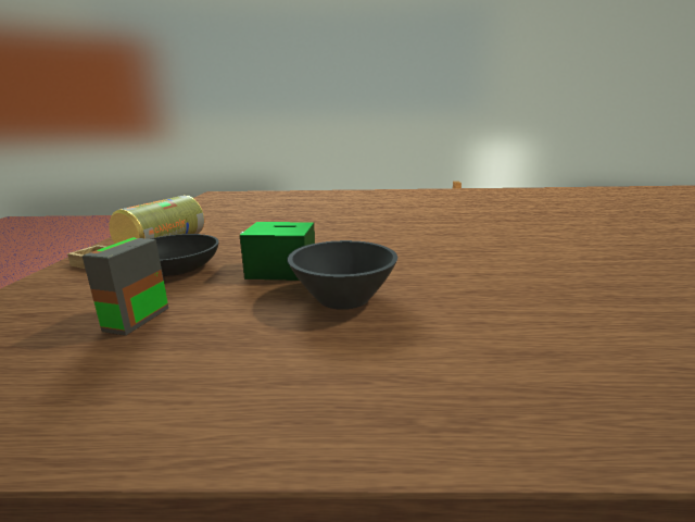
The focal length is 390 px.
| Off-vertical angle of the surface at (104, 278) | 0° |
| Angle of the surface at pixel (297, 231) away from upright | 89° |
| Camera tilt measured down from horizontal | 20° |
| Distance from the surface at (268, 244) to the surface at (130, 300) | 6.0 inches |
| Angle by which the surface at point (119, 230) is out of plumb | 0° |
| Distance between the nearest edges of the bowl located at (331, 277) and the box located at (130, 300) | 4.7 inches |
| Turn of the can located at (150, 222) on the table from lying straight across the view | 67° |
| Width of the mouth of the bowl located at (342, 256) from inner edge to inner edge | 4.0 inches |
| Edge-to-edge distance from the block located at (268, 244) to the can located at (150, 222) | 6.0 inches |
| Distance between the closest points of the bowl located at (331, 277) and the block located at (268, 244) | 0.4 inches |
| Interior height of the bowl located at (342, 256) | 1.6 inches |
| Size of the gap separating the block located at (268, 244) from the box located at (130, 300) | 3.7 inches |
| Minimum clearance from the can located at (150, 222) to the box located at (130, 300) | 6.5 inches |
